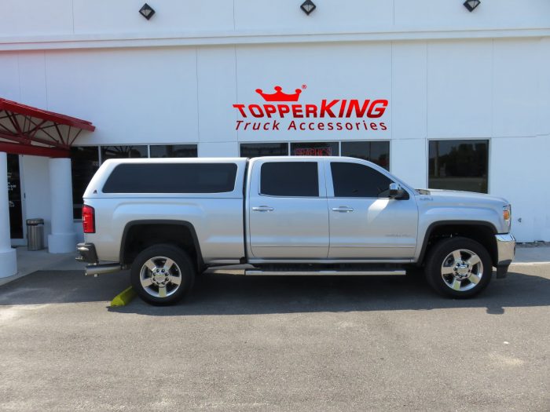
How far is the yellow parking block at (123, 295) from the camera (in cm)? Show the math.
Edges: (109, 306), (133, 290)
True size ~ 41.0 cm
Apparent size = sqrt((133 - 109)**2 + (306 - 290)**2) = 29 px
Focal length ~ 430 px
Depth = focal length * true size / apparent size = 430 * 41.0 / 29 = 607.9 cm
